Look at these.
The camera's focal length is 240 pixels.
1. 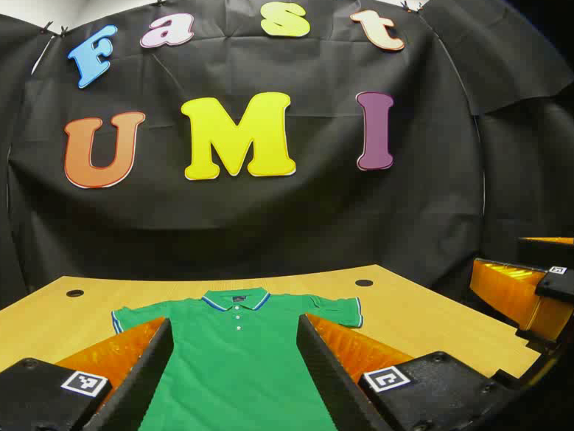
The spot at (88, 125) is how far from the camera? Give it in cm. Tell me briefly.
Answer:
Estimated at 51.0 cm.
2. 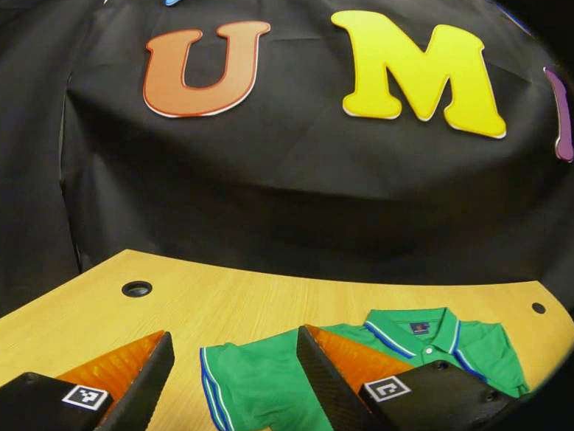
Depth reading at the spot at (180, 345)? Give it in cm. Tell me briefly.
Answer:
21.7 cm.
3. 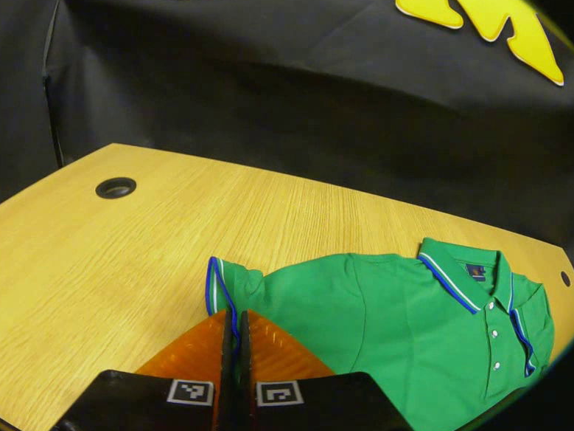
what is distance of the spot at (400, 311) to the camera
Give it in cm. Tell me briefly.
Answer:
About 18.7 cm from the camera.
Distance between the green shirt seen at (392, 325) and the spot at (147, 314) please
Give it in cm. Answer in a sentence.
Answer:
They're about 20.3 cm apart.
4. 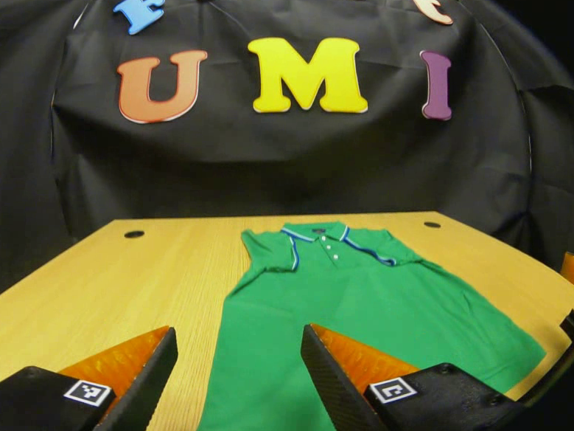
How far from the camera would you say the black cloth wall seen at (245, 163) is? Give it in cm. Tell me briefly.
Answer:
Roughly 66.2 cm.
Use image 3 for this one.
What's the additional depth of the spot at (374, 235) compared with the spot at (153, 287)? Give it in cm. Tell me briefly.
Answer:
12.5 cm behind.
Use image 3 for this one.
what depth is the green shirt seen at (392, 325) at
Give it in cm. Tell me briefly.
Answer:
About 17.3 cm.
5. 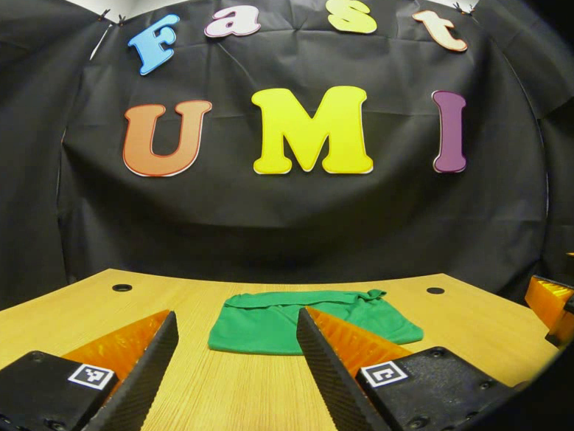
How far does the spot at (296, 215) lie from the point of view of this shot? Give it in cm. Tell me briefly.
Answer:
About 65.1 cm from the camera.
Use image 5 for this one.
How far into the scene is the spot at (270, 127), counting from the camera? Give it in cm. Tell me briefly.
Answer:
Estimated at 64.0 cm.
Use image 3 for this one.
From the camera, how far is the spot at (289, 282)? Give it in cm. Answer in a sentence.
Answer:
I'd estimate 19.2 cm.
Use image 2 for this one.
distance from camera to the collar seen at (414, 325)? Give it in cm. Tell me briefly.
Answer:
27.3 cm, roughly.
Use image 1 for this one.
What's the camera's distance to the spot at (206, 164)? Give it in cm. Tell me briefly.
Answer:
63.1 cm.
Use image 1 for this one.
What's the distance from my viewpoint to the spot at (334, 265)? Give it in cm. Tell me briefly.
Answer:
Looks like 78.0 cm.
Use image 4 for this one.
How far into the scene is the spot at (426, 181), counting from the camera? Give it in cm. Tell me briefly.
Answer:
Somewhere near 78.1 cm.
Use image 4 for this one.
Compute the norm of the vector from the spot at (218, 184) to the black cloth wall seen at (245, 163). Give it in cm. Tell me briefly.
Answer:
Estimated: 10.9 cm.
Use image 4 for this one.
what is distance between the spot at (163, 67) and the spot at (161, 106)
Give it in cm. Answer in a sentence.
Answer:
I get 15.7 cm.
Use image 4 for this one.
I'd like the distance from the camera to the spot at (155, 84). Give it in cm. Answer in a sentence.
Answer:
The depth is 52.7 cm.
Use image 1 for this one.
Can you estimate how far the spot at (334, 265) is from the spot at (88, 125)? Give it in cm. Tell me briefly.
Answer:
About 98.8 cm, straight-line.
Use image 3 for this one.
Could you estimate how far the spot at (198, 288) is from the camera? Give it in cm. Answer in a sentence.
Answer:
The spot at (198, 288) sits about 17.7 cm away.
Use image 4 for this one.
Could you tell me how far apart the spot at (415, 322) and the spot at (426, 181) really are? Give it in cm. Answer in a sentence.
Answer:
The distance is about 69.3 cm.
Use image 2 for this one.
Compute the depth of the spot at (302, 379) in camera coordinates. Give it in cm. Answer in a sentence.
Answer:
The depth is 19.4 cm.
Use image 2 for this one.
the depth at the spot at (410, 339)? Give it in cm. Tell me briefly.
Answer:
Looks like 24.3 cm.
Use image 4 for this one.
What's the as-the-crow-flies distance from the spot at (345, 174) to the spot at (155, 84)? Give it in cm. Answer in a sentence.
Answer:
The distance is about 67.3 cm.
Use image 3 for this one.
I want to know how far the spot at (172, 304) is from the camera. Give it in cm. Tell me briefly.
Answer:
Looks like 15.8 cm.
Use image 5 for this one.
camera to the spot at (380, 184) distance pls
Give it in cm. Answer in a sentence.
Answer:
I'd estimate 66.2 cm.
